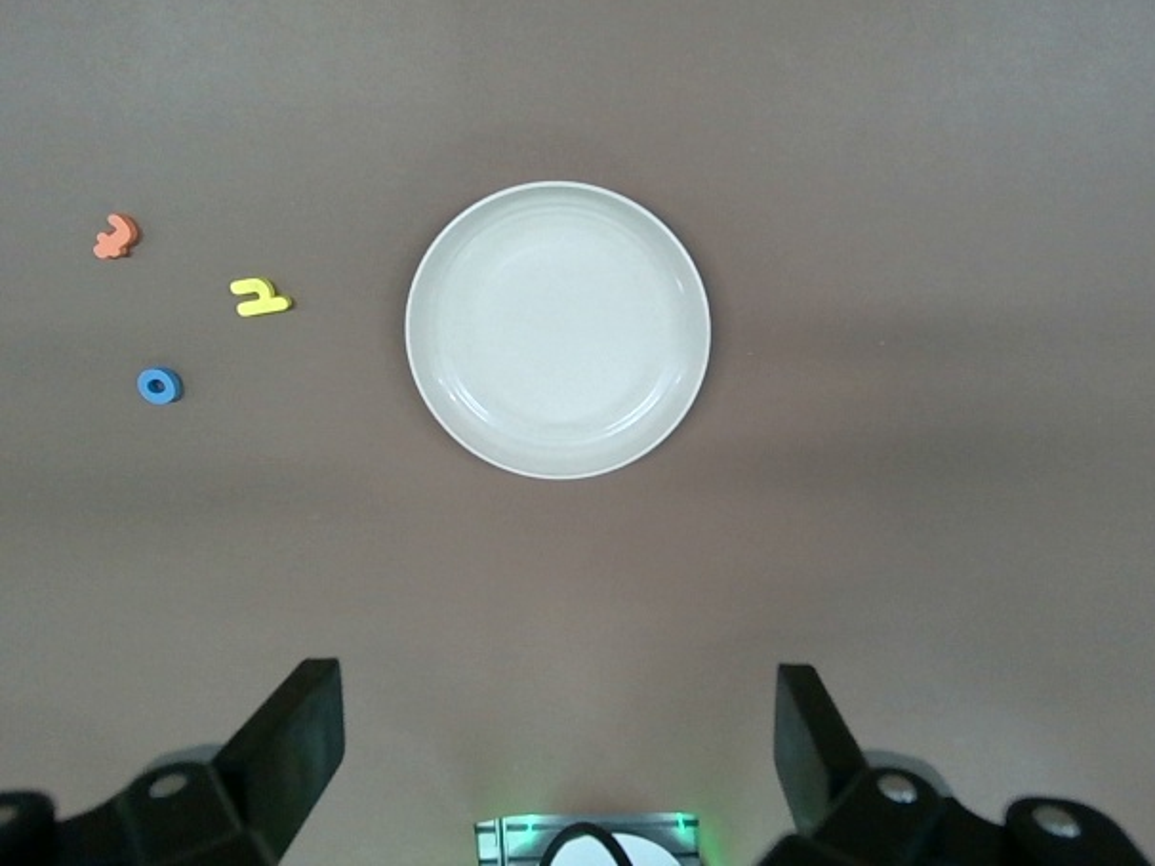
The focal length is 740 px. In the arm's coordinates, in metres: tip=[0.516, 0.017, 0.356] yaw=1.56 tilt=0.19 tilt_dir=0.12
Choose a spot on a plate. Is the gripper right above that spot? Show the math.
Plate: pixel (561, 323)
Going straight down, the gripper lands at: (580, 344)
Gap right in the picture: about -0.012 m
Gap up in the picture: about 0.015 m
Picture right, in the arm's axes = (cos(yaw), sin(yaw)) = (cos(1.56), sin(1.56)) = (0.011, 1.000)
Picture up, in the arm's axes = (-sin(yaw), cos(yaw)) = (-1.000, 0.011)
Move = gap right * picture right + gap up * picture up = -0.012 * (0.011, 1.000) + 0.015 * (-1.000, 0.011) = (-0.015, -0.012) m
New position = tip + move = (0.516, 0.017) + (-0.015, -0.012) = (0.501, 0.005) m
Length of the move = sqrt((-0.015)^2 + (-0.012)^2) = 0.019 m
Lined up (within 0.02 m)? 0.019 < 0.02, so yes
